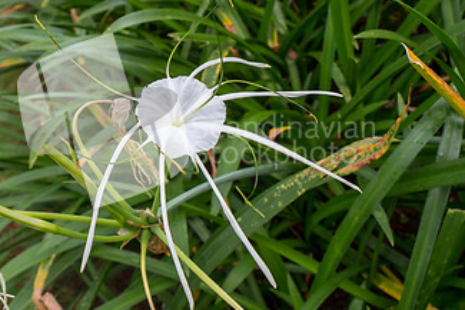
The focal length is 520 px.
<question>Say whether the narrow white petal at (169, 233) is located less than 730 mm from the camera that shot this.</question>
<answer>Yep.</answer>
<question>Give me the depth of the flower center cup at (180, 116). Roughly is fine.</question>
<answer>365 mm.</answer>
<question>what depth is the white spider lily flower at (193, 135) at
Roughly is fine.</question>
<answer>358 mm.</answer>
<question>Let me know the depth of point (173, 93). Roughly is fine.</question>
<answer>360 mm.</answer>
